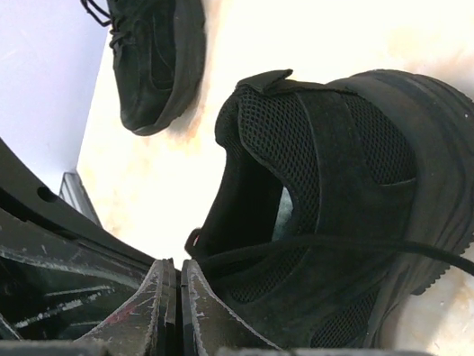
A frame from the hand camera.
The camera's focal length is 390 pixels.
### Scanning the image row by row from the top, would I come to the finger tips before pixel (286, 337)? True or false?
True.

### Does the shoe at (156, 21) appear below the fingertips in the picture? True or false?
False.

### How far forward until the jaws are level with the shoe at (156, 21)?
11.5 inches.

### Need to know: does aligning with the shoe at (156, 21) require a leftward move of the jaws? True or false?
True.

